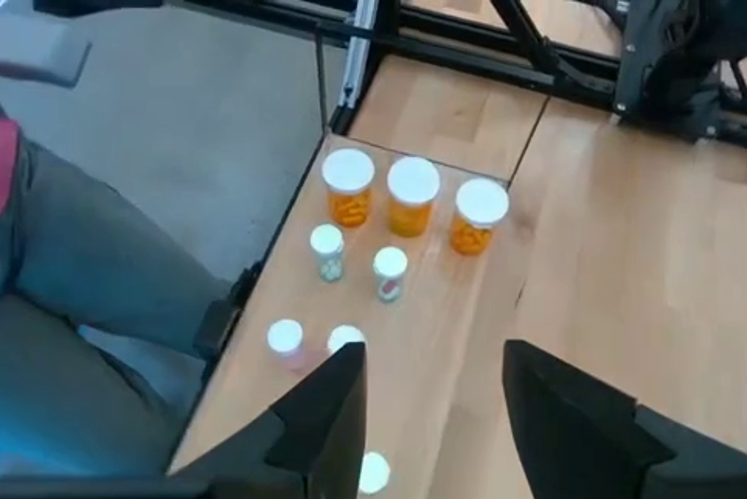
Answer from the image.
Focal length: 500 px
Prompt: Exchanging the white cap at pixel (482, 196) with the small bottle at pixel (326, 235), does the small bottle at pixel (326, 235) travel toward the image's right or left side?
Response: right

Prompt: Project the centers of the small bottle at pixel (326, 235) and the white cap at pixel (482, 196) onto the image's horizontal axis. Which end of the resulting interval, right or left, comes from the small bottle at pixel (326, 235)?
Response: left

